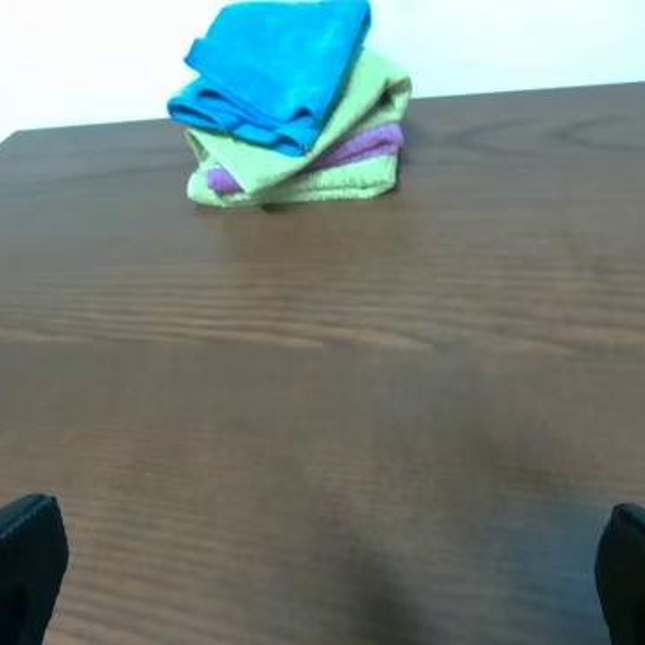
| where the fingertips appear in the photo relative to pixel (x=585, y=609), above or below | Above. |
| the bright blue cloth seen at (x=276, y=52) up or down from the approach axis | Up. |
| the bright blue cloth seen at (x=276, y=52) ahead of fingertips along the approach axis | 40.7cm. |
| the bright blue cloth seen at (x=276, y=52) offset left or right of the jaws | Left: 3.8cm. |
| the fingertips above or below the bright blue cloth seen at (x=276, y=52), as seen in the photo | Below. |
